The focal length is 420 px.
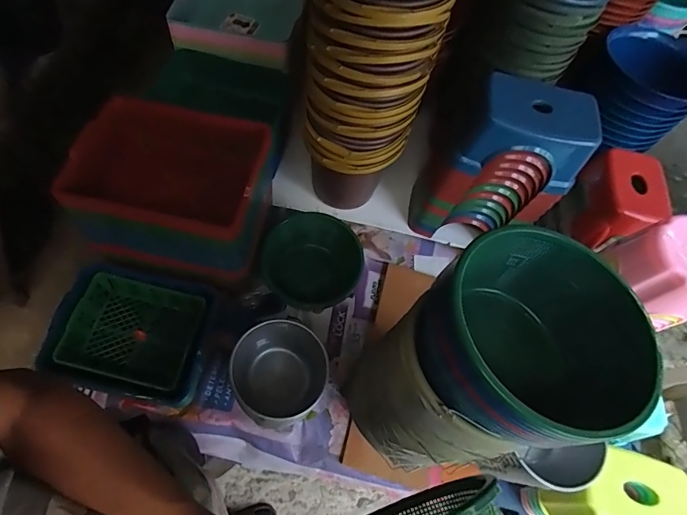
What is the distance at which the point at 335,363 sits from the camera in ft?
3.514

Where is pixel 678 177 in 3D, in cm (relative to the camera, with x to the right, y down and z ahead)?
(150.8, -36.4, 202.2)

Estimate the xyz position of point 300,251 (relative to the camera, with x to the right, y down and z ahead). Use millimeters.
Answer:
(-117, -14, 1076)

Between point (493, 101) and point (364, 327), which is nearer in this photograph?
point (493, 101)

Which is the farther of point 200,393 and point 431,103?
point 431,103

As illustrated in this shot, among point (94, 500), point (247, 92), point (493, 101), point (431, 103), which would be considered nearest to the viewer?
point (94, 500)

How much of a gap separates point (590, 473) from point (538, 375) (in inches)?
12.03

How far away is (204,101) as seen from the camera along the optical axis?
1091 millimetres

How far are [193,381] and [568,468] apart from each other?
75.3 cm

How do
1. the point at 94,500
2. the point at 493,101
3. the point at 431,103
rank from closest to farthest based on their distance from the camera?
the point at 94,500
the point at 493,101
the point at 431,103

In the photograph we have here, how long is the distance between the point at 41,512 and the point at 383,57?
795 mm

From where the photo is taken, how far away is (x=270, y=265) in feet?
3.490

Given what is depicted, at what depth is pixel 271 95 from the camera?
3.556 ft

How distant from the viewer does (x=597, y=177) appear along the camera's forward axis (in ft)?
3.796

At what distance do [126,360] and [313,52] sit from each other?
77.8 cm

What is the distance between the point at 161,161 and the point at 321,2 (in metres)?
0.449

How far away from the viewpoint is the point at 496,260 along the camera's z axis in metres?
0.588

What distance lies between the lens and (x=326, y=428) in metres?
0.992

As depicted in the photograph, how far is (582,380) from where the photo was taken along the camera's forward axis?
2.005 ft

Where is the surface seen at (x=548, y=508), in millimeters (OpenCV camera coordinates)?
(432, 536, 928)

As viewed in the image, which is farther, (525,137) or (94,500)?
(525,137)

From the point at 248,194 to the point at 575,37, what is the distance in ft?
2.617

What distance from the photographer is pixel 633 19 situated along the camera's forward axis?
1164 millimetres
